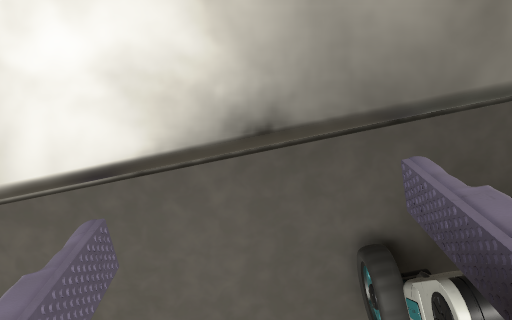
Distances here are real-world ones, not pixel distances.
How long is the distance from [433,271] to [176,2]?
106.9 cm

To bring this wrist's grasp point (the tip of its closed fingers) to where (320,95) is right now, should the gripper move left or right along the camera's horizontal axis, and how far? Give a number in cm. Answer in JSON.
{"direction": "right", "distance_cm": 2.4}

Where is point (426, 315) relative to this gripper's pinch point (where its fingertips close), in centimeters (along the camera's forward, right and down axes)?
(52.9, 26.4, 21.7)

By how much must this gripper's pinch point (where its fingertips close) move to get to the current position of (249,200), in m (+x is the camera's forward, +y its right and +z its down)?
(0.825, -0.014, 0.064)

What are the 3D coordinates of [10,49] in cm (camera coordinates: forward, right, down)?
(16.8, -8.7, -3.9)

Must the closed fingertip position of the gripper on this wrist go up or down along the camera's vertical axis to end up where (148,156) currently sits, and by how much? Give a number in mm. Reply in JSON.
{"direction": "up", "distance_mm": 25}

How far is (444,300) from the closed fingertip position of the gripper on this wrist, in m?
0.517

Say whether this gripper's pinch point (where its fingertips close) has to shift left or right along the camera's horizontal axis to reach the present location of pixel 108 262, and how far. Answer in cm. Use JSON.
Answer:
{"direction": "left", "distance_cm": 6.2}

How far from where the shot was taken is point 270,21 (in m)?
0.169

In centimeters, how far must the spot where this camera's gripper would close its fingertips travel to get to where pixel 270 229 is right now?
85.5

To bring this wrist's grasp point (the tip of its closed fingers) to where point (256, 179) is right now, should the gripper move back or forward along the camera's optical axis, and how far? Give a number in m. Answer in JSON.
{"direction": "forward", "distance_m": 0.814}

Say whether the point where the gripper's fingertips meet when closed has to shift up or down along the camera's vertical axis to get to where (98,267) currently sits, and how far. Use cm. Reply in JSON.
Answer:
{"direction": "down", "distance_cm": 1.9}

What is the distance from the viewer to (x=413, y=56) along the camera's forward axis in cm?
17.4

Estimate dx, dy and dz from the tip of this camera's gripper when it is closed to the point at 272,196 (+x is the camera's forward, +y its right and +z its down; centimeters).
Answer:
(82.5, 3.6, 5.6)

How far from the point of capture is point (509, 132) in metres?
1.014

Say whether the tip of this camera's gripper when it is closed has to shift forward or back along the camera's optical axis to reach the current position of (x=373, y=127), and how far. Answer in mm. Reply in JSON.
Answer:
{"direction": "forward", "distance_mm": 31}

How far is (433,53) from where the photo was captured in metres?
0.174

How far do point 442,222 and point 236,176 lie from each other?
2.828 feet

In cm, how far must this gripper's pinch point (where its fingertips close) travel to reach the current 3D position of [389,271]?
76.7

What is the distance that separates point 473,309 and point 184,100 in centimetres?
56.1
